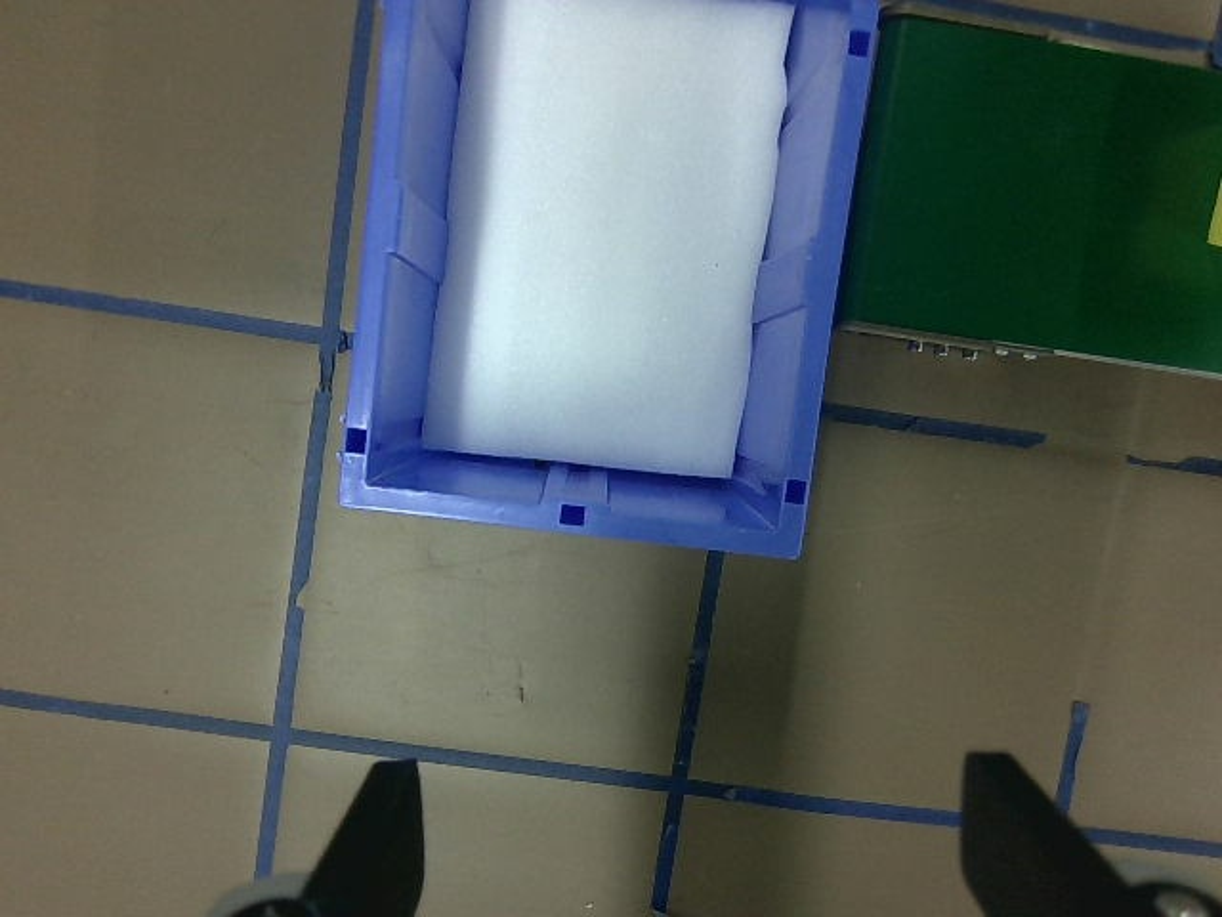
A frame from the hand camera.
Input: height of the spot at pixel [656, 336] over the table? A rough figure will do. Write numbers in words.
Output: four centimetres
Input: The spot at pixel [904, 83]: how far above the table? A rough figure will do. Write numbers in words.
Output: seven centimetres
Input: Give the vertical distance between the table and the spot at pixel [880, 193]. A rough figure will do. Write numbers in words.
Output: seven centimetres
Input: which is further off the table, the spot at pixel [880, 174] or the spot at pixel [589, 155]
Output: the spot at pixel [880, 174]
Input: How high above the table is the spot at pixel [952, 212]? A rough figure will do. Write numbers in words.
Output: seven centimetres
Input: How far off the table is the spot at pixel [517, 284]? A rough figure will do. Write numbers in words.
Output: four centimetres
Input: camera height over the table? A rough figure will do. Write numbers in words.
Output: fifty-one centimetres
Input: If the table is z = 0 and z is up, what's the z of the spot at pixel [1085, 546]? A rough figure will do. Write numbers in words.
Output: zero centimetres
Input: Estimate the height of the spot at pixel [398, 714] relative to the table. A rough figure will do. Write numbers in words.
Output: zero centimetres
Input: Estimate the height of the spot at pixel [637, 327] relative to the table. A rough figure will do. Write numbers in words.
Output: four centimetres
